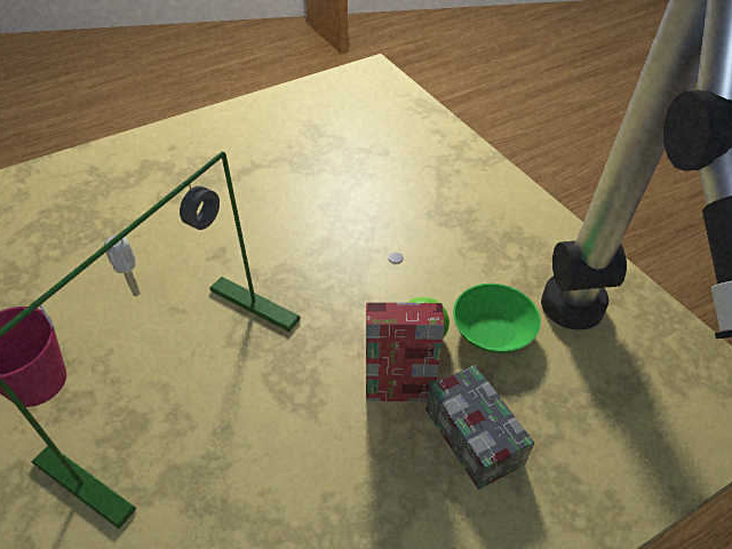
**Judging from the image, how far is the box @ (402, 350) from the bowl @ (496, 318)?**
0.246 m.

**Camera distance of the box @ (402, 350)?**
0.794 m.

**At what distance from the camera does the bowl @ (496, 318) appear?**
0.981 m.

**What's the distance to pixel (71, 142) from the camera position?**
2.617 m.

